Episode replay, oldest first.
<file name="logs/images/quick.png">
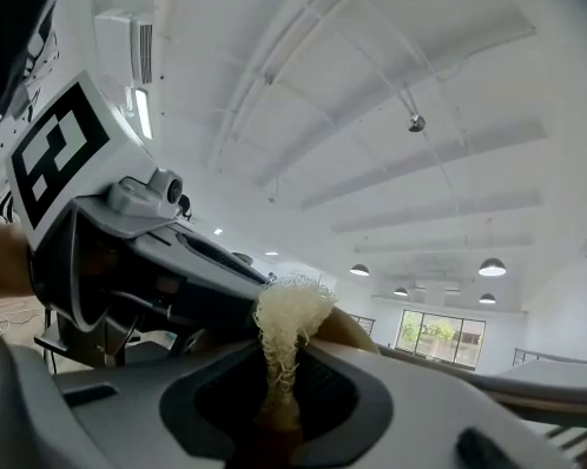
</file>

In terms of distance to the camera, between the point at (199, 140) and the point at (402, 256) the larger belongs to the point at (402, 256).
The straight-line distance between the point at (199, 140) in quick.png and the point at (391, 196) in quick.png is 4.57 metres.
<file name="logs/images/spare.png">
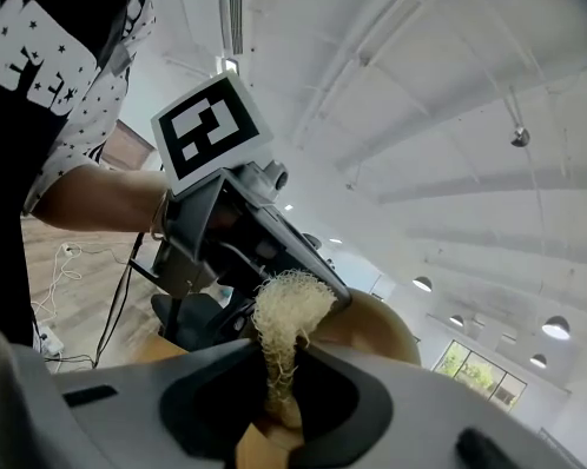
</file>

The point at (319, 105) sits 2.80 metres from the camera.
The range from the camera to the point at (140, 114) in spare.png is 2.78 metres.
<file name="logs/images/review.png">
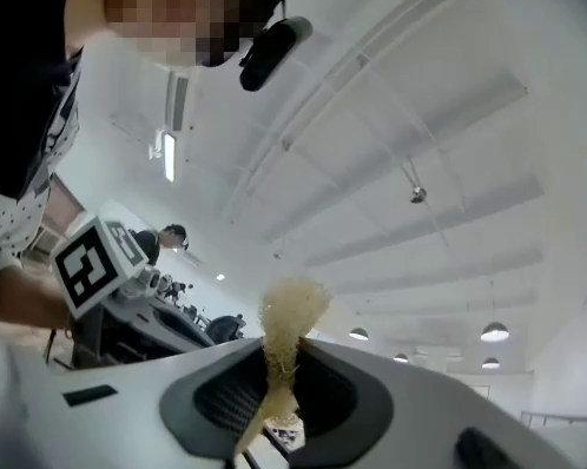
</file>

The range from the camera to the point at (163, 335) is 0.13 metres.
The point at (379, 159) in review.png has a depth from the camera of 2.46 metres.
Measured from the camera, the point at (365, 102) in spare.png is 2.52 metres away.
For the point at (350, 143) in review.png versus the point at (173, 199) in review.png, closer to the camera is the point at (350, 143) in review.png.
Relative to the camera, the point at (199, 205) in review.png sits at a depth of 4.78 metres.
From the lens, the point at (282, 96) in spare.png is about 3.17 metres away.
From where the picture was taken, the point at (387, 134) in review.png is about 2.13 metres away.
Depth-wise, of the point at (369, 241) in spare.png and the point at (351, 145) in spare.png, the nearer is the point at (351, 145) in spare.png.
